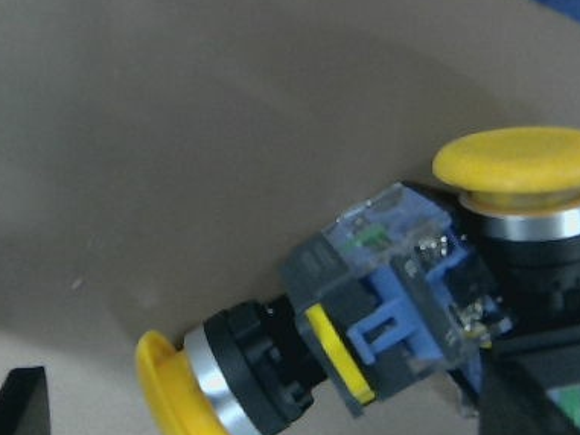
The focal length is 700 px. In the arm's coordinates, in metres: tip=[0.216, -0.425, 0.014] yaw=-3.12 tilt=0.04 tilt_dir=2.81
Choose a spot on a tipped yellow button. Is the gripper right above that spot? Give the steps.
Tipped yellow button: pixel (320, 344)
Going straight down, the gripper lands at: (258, 379)
Error right in the picture ≈ 0.011 m
Error up in the picture ≈ 0.014 m
Picture right, in the arm's axes = (cos(yaw), sin(yaw)) = (cos(-3.12), sin(-3.12)) = (-1.000, -0.022)
Picture up, in the arm's axes = (-sin(yaw), cos(yaw)) = (0.022, -1.000)
Move = error right * picture right + error up * picture up = 0.011 * (-1.000, -0.022) + 0.014 * (0.022, -1.000) = (-0.011, -0.014) m
Target = tip + move = (0.216, -0.425) + (-0.011, -0.014) = (0.205, -0.439) m
Length of the move = sqrt((-0.011)^2 + (-0.014)^2) = 0.018 m
Lined up (within 0.02 m)? 0.018 < 0.02, so yes
